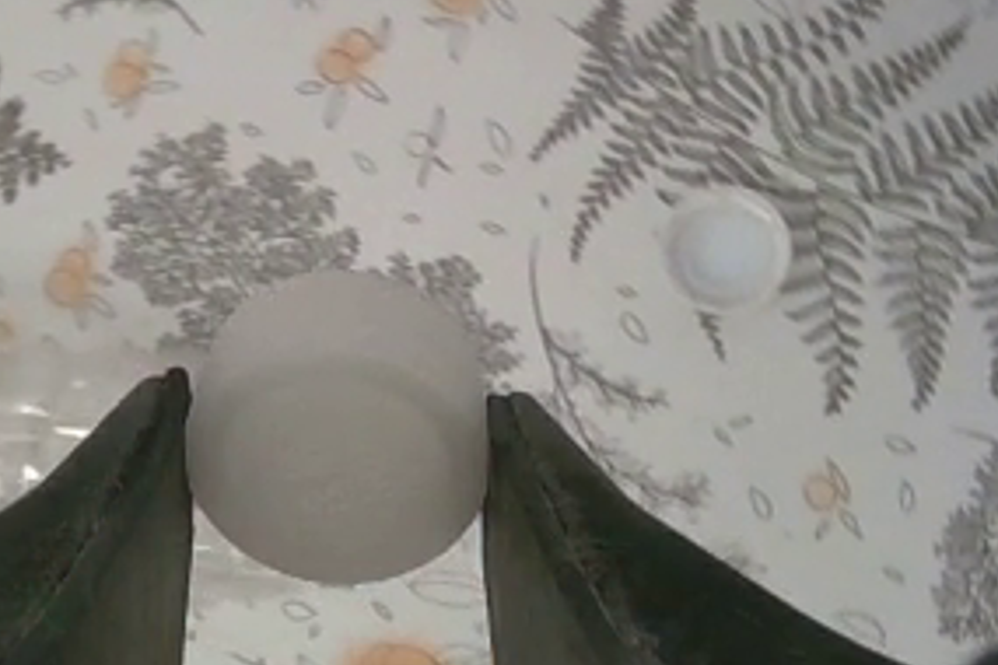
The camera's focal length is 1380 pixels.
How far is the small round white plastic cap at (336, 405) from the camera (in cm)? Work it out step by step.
Real size ≈ 3.3 cm
Edge pixels: (336, 274), (336, 582)
Apparent size = 582 - 274 = 308 px
Depth = focal length × real size / apparent size = 1380 × 3.3 / 308 = 14.8 cm
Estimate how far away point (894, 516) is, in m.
0.324
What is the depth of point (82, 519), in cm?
10.2
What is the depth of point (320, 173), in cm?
36.8
